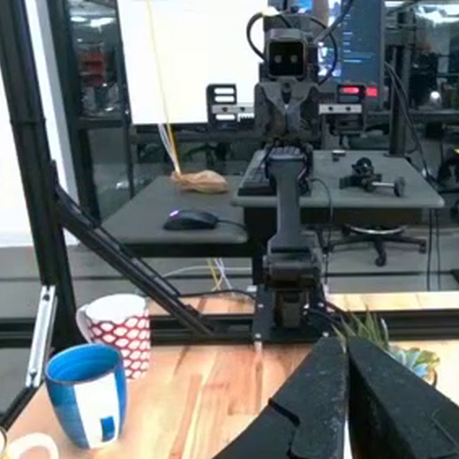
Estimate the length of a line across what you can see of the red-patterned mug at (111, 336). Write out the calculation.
True span ≈ 8.6 cm
Opposite edges: (85, 336), (150, 336)
Span in pixels = 150 - 85 = 65 px
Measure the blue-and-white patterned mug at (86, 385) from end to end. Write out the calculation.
True span ≈ 11.7 cm
Opposite edges: (77, 348), (102, 445)
Span in pixels = √((102 - 77)² + (445 - 348)²) = 100 px
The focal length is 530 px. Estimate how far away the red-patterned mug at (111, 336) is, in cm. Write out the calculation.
Depth = focal length · true span / span in pixels = 530 · 8.6 / 65 = 70.1 cm
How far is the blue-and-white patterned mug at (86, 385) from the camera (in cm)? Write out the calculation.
Depth = focal length · true span / span in pixels = 530 · 11.7 / 100 = 62.0 cm
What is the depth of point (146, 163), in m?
3.46
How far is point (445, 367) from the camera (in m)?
0.78
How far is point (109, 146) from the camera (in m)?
3.58
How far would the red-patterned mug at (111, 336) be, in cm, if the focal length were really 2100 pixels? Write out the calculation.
Depth = focal length · true span / span in pixels = 2100 · 8.6 / 65 = 277.8 cm
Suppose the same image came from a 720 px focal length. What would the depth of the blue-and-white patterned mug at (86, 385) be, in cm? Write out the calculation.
Depth = focal length · true span / span in pixels = 720 · 11.7 / 100 = 84.2 cm
